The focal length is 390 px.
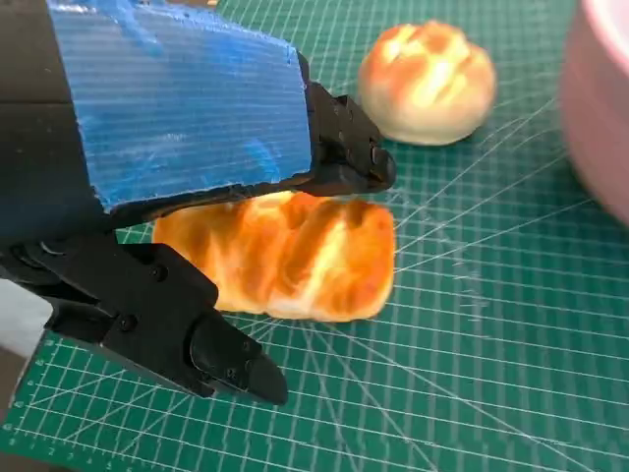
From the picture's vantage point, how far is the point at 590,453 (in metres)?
0.150

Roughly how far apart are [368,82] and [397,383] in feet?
0.522

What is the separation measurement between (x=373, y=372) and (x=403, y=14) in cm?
27.0

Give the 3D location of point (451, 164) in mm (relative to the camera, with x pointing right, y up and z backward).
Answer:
(80, 43, -223)

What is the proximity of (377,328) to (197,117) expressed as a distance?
0.143 metres

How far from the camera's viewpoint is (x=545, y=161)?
0.717ft

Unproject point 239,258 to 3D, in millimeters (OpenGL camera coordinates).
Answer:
(-31, -8, -160)

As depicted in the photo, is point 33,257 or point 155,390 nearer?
point 33,257

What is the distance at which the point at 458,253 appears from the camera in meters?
0.197

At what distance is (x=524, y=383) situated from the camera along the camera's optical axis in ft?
0.539

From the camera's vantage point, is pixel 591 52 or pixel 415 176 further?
pixel 415 176

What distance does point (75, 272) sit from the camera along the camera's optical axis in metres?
0.067

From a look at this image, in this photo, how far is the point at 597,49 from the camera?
138mm

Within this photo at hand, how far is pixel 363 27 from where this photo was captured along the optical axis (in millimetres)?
295

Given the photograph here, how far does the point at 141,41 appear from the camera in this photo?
56mm

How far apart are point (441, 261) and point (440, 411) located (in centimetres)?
7.1

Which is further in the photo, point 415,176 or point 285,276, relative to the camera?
point 415,176

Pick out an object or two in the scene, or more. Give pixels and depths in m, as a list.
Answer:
- round bun (428,83): 0.200 m
- long golden bread loaf (286,258): 0.157 m
